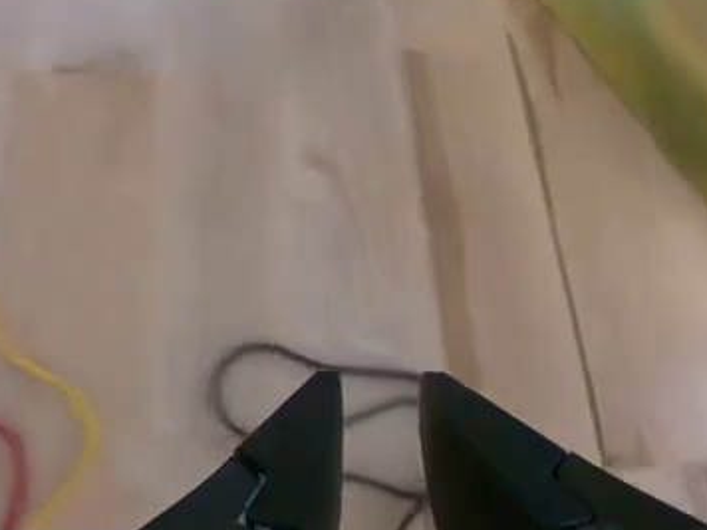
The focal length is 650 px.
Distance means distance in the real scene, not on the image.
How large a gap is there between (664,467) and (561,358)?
4.4 cm

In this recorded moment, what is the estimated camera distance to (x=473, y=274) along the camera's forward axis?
0.211m

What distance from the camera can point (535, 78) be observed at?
24.7 cm

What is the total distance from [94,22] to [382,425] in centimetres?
16.9

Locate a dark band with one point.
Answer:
(382, 372)

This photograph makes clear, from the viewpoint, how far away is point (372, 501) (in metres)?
0.177

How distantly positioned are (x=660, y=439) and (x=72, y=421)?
173 mm

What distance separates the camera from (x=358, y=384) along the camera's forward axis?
0.190m

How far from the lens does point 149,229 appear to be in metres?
0.199

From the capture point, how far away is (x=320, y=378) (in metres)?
0.102

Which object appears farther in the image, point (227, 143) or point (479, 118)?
point (479, 118)

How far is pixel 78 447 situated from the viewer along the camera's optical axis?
17.1 centimetres

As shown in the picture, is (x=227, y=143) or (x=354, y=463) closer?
(x=354, y=463)

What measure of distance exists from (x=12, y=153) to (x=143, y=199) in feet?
0.145

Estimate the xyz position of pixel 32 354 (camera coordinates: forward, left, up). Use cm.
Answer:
(17.8, 9.1, -2.5)

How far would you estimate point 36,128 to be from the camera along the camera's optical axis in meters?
0.207

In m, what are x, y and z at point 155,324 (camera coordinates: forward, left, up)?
(0.188, 0.058, -0.017)

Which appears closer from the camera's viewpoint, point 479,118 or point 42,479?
point 42,479
